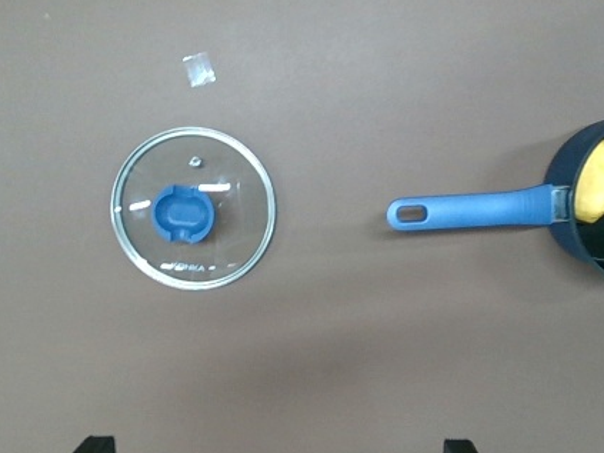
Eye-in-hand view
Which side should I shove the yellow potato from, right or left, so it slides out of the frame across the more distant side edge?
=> right
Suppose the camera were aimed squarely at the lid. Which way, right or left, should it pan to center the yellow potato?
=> right
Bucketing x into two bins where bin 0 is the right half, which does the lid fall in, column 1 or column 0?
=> column 1
